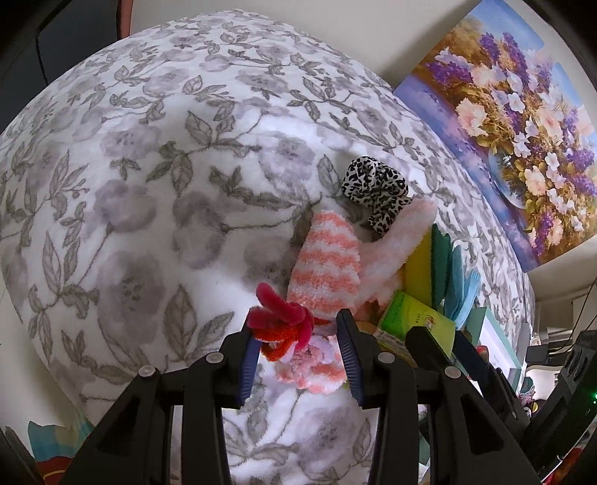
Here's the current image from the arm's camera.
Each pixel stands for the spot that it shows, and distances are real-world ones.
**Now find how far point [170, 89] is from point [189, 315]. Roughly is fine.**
10 inches

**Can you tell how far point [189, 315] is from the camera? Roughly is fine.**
6 inches

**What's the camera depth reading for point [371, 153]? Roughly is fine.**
10 inches

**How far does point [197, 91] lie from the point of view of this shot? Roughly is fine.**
8 inches

